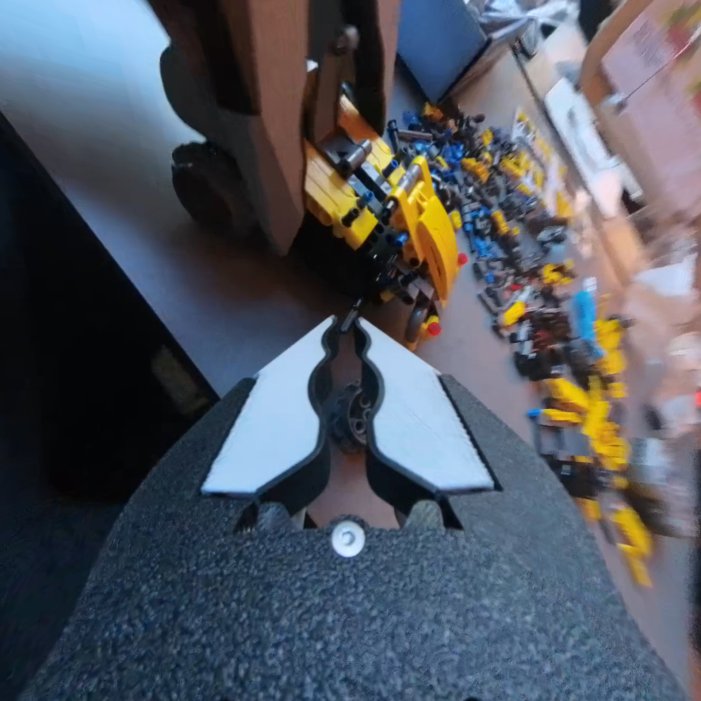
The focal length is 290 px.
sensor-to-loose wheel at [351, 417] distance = 15 centimeters
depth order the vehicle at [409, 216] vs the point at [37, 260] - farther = the point at [37, 260]
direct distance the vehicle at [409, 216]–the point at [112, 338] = 32 centimeters
